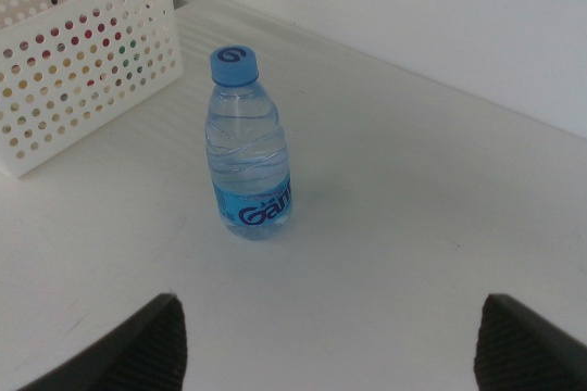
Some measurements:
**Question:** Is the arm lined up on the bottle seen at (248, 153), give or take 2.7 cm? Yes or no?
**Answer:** No.

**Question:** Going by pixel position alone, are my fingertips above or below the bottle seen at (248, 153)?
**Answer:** Below.

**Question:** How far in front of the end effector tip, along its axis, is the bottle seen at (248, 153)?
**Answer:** 9.6 in.

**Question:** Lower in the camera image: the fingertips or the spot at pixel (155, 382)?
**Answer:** The spot at pixel (155, 382).

